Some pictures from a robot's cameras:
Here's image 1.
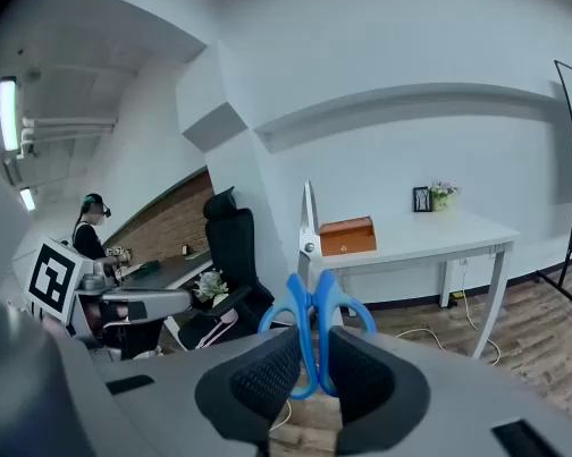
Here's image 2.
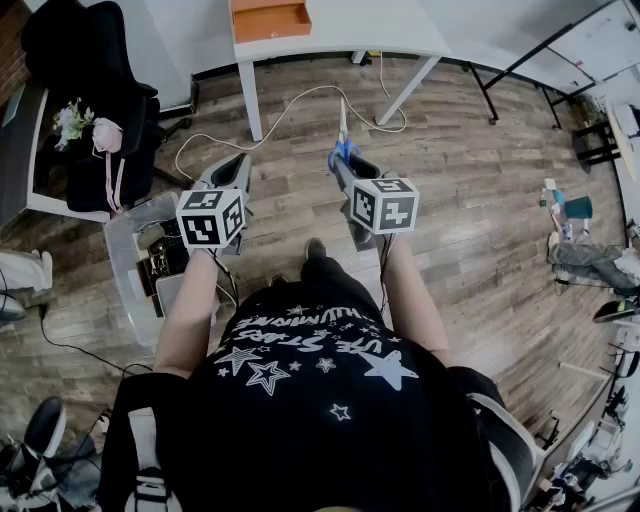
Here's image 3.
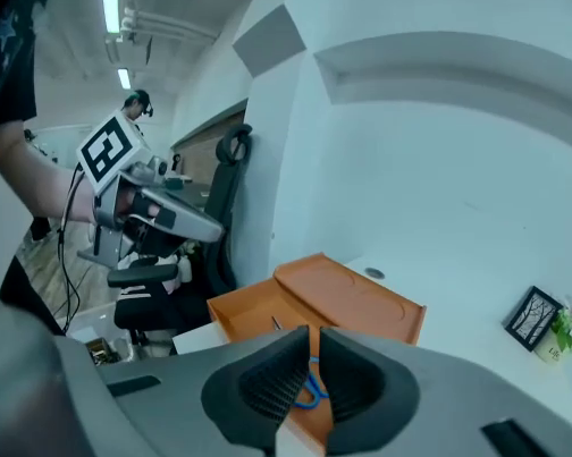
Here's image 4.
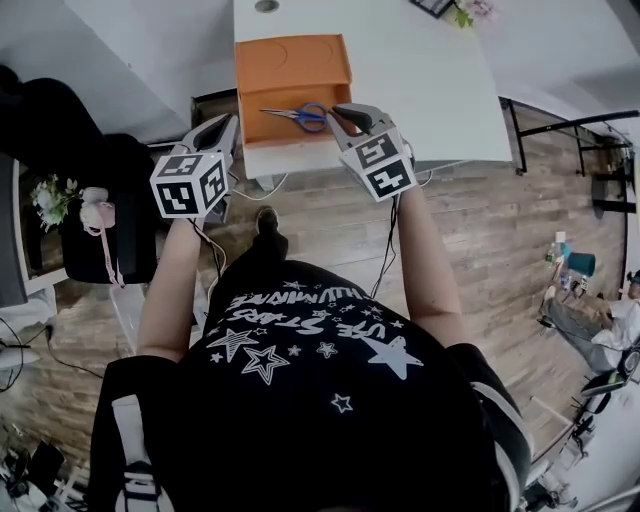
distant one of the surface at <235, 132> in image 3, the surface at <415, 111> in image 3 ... surface at <235, 132> in image 3
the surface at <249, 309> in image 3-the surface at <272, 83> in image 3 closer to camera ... surface at <249, 309> in image 3
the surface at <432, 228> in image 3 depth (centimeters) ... 47
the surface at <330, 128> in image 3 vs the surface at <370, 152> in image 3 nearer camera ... surface at <370, 152> in image 3
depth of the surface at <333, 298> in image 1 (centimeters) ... 10
